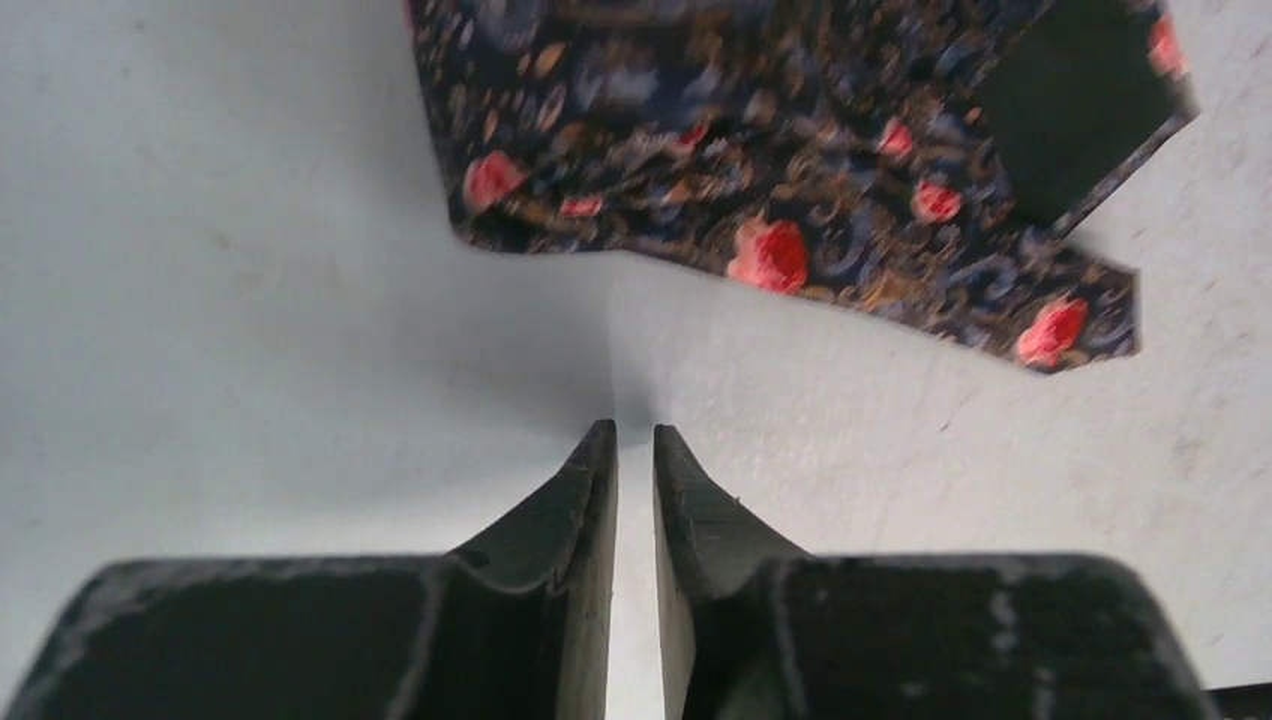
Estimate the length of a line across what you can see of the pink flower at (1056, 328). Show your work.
True size ≈ 2.0 cm
Edges: (1027, 364), (1080, 299)
Size in pixels = √((1080 − 1027)² + (364 − 299)²) = 84 px
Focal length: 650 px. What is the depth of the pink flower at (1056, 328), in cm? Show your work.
Distance = focal length × true size ÷ size in pixels = 650 × 2.0 ÷ 84 = 15.5 cm
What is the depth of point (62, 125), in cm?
10.7
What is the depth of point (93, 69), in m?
0.11
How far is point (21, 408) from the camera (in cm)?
11.9
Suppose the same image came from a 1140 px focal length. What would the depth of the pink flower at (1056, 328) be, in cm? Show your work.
Distance = focal length × true size ÷ size in pixels = 1140 × 2.0 ÷ 84 = 27.1 cm
